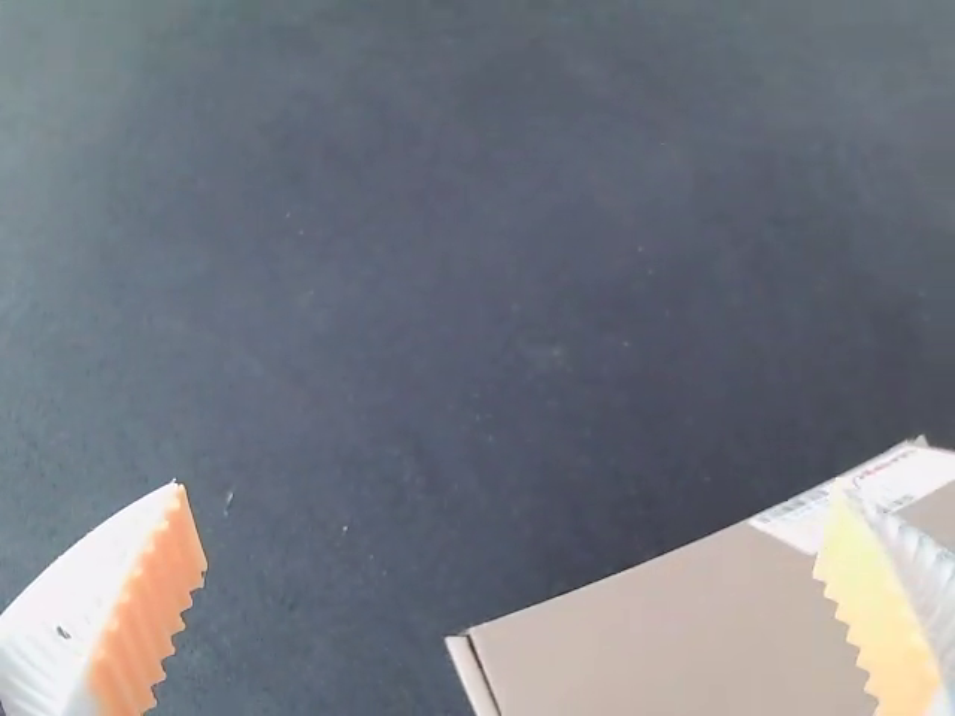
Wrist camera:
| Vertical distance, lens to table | 327 millimeters |
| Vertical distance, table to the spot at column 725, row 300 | 0 millimeters |
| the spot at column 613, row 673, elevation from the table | 89 millimeters |
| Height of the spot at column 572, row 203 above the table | 0 millimeters |
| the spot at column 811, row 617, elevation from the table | 90 millimeters |
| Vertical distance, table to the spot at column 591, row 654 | 89 millimeters |
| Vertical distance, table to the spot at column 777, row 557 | 88 millimeters |
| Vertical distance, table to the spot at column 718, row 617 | 89 millimeters |
